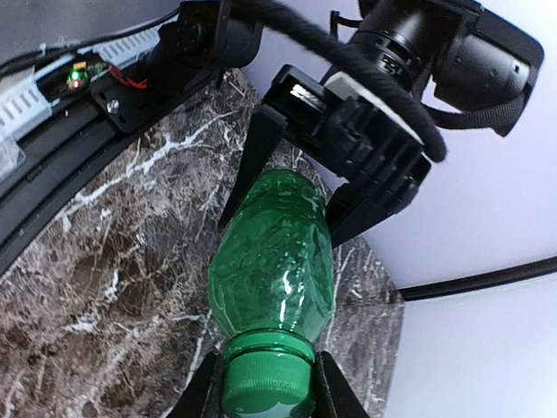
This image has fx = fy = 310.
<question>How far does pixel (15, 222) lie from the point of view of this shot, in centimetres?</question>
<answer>19.4</answer>
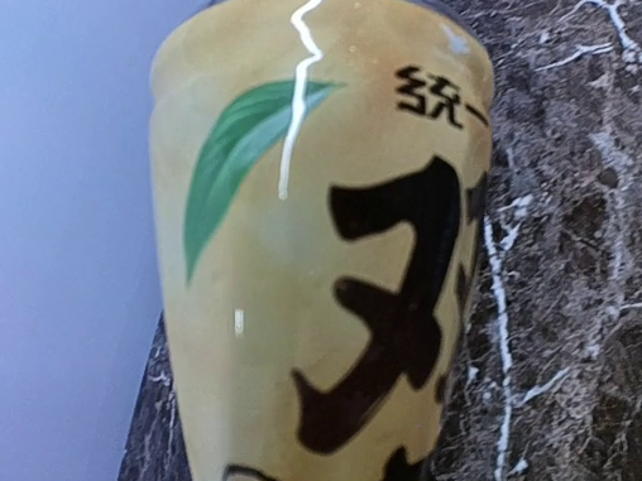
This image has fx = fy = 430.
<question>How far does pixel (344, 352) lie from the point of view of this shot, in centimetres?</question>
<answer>5.6</answer>
